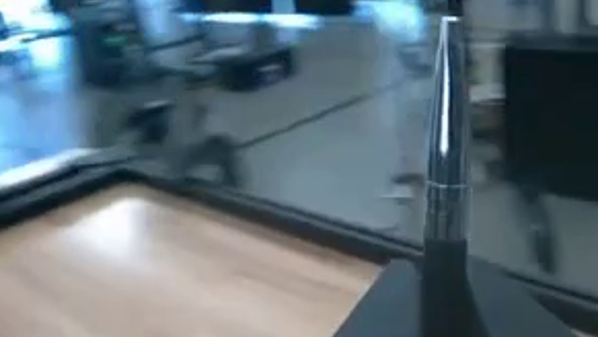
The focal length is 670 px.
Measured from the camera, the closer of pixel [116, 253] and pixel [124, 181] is pixel [116, 253].
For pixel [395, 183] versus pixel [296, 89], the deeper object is pixel [296, 89].
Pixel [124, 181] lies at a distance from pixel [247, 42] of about 13.3 feet.
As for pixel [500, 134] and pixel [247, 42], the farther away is pixel [247, 42].
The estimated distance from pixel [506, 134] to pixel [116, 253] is 6.5 feet.
